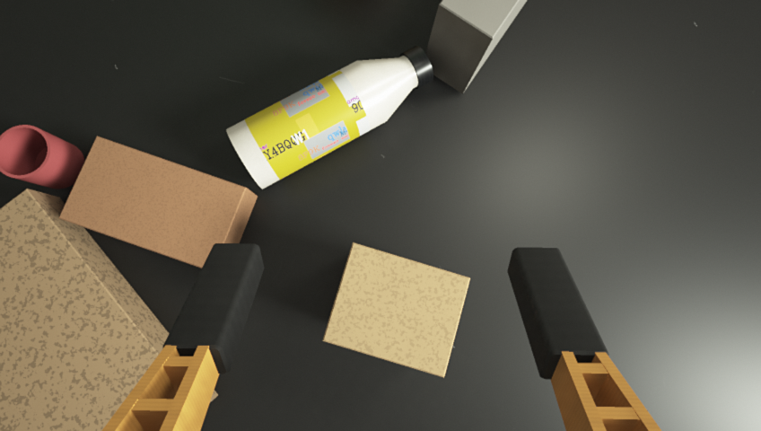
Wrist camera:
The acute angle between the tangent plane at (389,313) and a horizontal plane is 0°.
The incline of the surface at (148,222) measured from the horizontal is 0°.
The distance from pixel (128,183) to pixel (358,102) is 0.18 m.
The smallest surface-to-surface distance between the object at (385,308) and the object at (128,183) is 0.09 m.
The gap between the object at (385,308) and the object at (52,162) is 0.23 m.
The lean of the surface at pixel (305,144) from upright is 44°.
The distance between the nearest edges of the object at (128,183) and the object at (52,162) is 0.02 m.
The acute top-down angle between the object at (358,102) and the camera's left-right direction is 30°.
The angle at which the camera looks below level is 81°.
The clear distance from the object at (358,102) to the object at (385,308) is 0.07 m.
